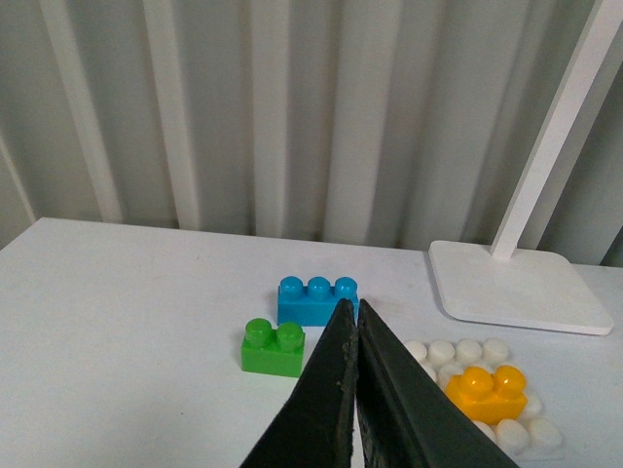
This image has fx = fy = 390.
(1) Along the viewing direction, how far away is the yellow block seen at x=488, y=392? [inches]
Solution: 13.7 inches
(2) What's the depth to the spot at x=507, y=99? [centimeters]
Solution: 55.7 centimeters
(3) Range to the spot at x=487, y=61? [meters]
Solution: 0.520 meters
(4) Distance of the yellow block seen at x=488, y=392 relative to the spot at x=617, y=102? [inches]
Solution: 19.0 inches
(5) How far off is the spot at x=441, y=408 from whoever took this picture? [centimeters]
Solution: 6.4 centimeters
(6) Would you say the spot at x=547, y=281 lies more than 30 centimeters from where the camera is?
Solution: Yes
